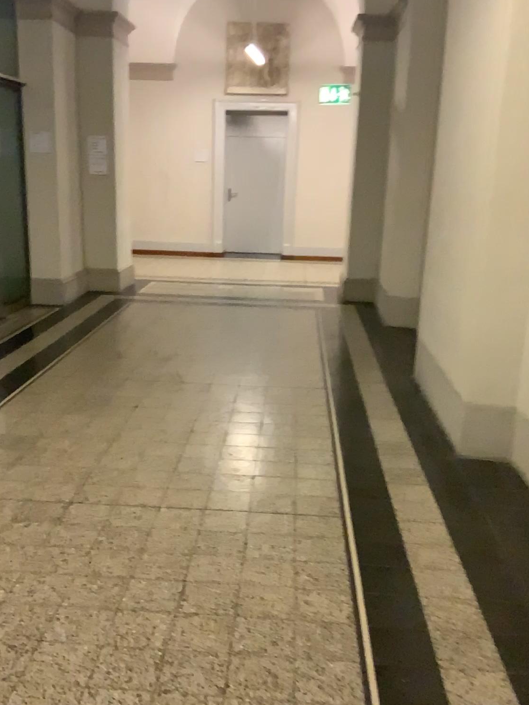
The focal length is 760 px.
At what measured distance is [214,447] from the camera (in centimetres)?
404

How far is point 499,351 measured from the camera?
3885 mm

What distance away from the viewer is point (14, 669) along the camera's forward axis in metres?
2.22

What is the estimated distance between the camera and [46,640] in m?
2.36

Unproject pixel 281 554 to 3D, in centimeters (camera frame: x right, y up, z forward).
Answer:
(7, -79, 296)

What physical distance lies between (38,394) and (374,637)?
304 centimetres

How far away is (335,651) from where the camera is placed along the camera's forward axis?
237 cm

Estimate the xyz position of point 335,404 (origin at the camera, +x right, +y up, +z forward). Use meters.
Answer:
(0.45, -0.33, 4.82)

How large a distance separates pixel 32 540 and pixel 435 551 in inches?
63.0

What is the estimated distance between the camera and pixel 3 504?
10.8 feet

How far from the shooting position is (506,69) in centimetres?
364

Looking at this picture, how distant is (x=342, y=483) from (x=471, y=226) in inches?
58.2

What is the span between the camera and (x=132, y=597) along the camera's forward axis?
2.62m

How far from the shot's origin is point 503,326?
3850mm

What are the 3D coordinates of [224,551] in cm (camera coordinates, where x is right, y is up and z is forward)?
(-16, -78, 297)

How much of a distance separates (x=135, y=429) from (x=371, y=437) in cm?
132
